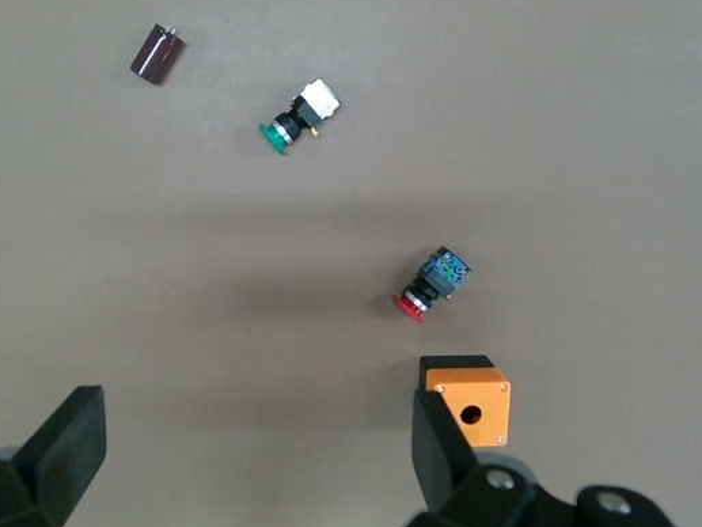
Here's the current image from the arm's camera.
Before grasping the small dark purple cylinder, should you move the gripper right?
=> Nope.
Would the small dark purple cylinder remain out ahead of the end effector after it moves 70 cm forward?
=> Nope.
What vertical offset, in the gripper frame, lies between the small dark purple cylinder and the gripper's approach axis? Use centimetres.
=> Up 17.7 cm.
